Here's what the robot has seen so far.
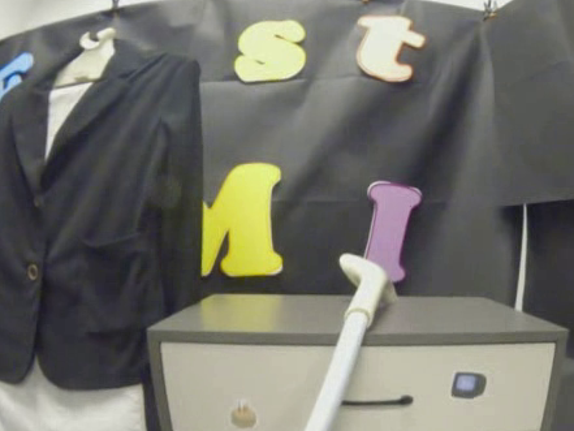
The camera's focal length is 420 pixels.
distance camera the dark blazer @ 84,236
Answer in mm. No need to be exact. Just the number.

612

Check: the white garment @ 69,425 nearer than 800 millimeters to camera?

Yes.

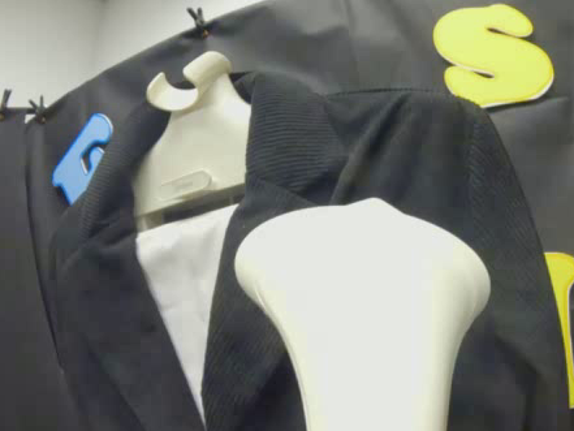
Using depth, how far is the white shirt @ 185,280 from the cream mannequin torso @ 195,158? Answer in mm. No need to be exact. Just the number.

110

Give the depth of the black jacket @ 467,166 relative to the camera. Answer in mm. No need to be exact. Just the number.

243

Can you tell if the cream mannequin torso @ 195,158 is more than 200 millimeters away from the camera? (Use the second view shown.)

Yes.

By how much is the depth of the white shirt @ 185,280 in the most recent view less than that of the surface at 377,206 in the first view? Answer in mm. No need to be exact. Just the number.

805

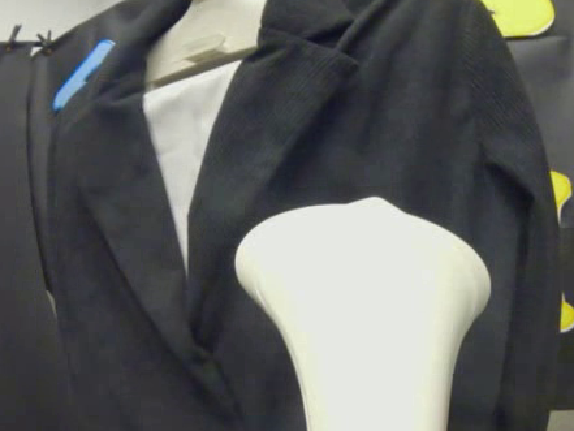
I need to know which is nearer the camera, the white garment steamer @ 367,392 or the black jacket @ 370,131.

white garment steamer

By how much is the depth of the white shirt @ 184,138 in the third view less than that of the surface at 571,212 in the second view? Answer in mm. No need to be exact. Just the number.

271

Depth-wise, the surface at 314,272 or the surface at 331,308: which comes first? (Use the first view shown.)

surface at 331,308

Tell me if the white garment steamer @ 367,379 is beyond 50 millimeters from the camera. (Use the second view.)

Yes.

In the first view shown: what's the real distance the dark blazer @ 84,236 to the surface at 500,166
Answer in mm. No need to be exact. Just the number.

935

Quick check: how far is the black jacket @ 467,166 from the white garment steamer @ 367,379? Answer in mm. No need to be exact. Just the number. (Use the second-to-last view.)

187

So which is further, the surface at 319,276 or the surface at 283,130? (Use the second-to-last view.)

surface at 283,130

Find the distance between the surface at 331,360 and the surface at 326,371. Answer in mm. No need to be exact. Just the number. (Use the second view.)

4

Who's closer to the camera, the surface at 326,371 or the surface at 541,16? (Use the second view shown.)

surface at 326,371

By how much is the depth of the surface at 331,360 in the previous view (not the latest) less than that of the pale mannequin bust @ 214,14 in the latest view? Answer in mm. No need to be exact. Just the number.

219

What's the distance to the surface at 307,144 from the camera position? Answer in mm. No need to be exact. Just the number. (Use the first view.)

1121

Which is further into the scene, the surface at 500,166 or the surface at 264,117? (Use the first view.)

surface at 264,117

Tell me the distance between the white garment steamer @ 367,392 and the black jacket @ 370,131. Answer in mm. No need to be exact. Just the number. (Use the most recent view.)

188

